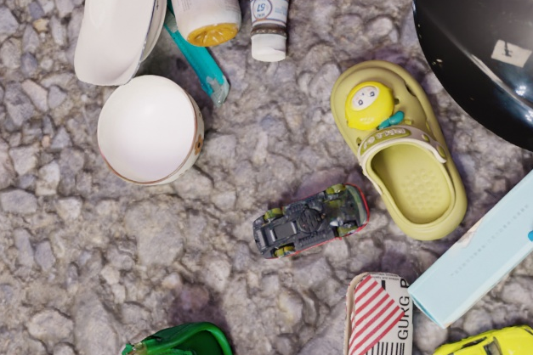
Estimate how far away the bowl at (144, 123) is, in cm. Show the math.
Opposite edges: (148, 75), (148, 186)
Physical span ≈ 11.7 cm
Span in the image = 186 - 75 = 111 px
Focal length ≈ 780 px
Depth = focal length * physical span / span in the image = 780 * 11.7 / 111 = 82.2 cm
